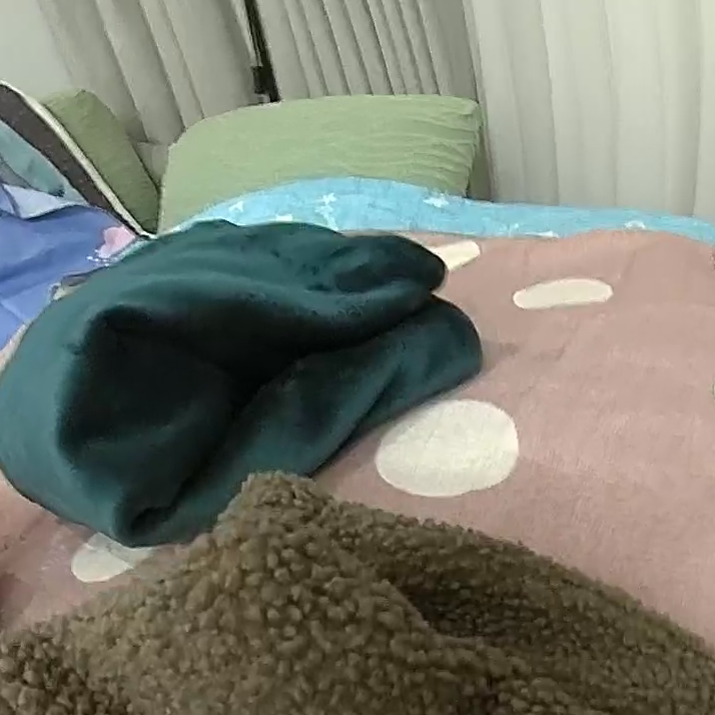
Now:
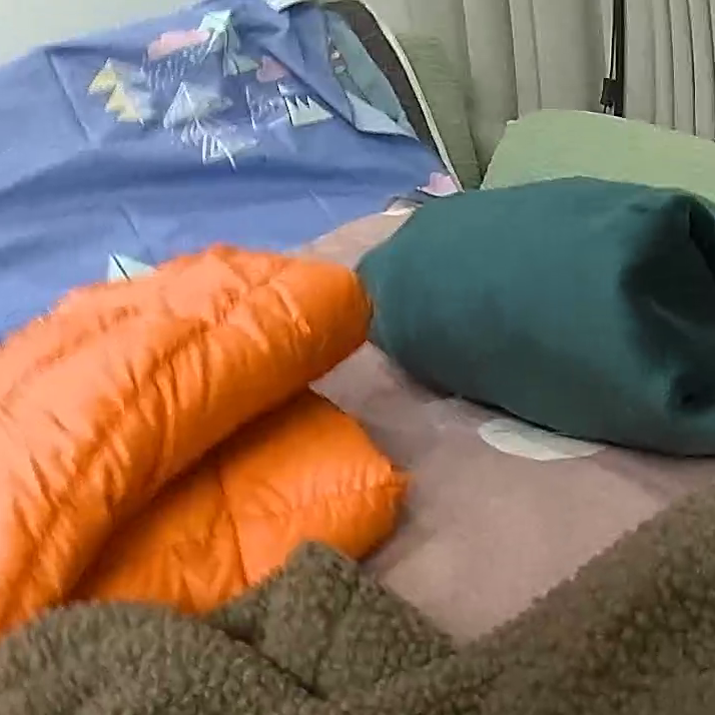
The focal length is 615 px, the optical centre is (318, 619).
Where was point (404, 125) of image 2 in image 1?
[68, 194]
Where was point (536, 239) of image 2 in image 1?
[22, 403]
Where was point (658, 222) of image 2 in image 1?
[82, 355]
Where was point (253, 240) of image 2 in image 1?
out of view
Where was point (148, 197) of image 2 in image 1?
out of view
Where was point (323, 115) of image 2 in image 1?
out of view
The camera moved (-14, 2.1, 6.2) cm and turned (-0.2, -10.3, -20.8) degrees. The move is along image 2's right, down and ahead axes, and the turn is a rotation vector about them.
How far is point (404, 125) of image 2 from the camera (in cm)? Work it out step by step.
Same point in image 1: (68, 194)
Lens distortion: too large to triangulate
Estimated depth ≈ 77.7 cm
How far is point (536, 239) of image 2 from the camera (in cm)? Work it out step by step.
Same point in image 1: (22, 403)
Lens distortion: too large to triangulate
Estimated depth ≈ 21.0 cm
